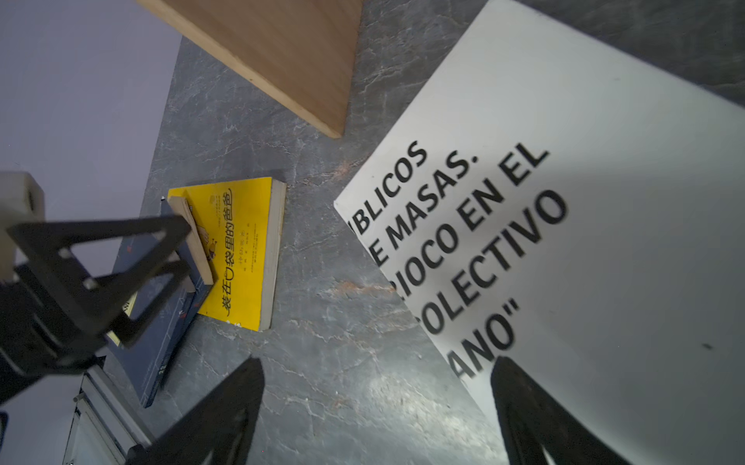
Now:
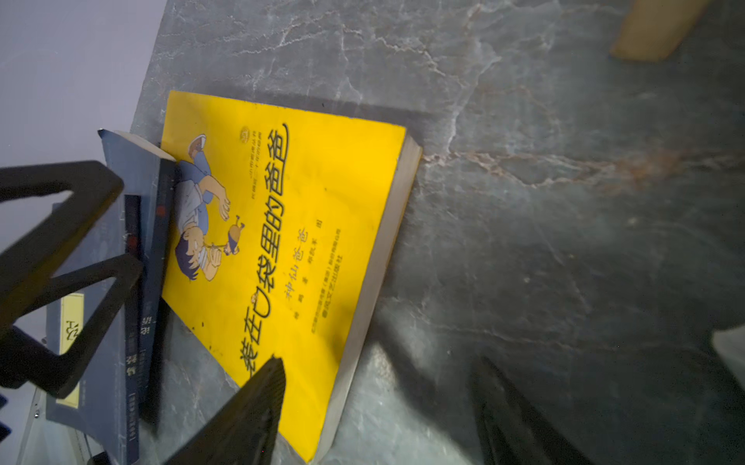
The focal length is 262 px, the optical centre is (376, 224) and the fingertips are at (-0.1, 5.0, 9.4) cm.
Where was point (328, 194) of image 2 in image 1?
[250, 211]
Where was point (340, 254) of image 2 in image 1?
[257, 233]
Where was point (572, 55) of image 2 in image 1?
[323, 139]
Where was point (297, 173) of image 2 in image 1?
[237, 208]
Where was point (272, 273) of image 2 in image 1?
[232, 257]
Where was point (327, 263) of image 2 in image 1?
[253, 239]
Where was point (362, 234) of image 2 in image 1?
[264, 221]
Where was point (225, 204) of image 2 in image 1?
[206, 236]
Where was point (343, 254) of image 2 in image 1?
[258, 233]
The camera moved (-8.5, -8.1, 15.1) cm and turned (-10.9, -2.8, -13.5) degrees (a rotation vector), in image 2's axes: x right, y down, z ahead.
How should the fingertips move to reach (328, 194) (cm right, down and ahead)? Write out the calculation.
In image 1: (250, 211)
Lens distortion: small
With the camera's turn undone = (250, 211) rotated by (10.9, 2.8, 13.5) degrees = (273, 133)
Disparity in y = 133 - 194 = -61 px
Pixels from centre = 133 - 224 = -91 px
Depth = (focal length × move down - pixels from centre × move ahead) / disparity = (262 × (-8.1) - (-91) × 15.1) / (-61) = (-2122.2 - (-1374.1)) / (-61) = -748.1 / (-61) = 12.3 cm
Right of the camera = (x - centre x) × depth / focal length = (328 - 376) × 12.3 / 262 = -2.3 cm
Down from the camera = (y - centre y) × depth / focal length = (194 - 224) × 12.3 / 262 = -1.4 cm
Offset = (right, down, depth) - fingertips = (-2.3, -1.4, 12.3) - (-0.1, 5.0, 9.4) = (-2.2, -6.4, 2.9) cm
Between the fingers? no
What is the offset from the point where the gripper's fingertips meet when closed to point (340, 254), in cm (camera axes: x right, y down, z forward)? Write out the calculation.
In image 1: (257, 233)
Lens distortion: small
With the camera's turn undone = (257, 233) rotated by (10.9, 2.8, 13.5) degrees = (277, 157)
Disparity in y = 157 - 254 = -97 px
Pixels from centre = 157 - 224 = -67 px
Depth = (focal length × move down - pixels from centre × move ahead) / disparity = (262 × (-8.1) - (-67) × 15.1) / (-97) = (-2122.2 - (-1011.7)) / (-97) = -1110.5 / (-97) = 11.4 cm
Right of the camera = (x - centre x) × depth / focal length = (340 - 376) × 11.4 / 262 = -1.6 cm
Down from the camera = (y - centre y) × depth / focal length = (254 - 224) × 11.4 / 262 = 1.3 cm
Offset = (right, down, depth) - fingertips = (-1.6, 1.3, 11.4) - (-0.1, 5.0, 9.4) = (-1.5, -3.7, 2.0) cm
Between the fingers? no
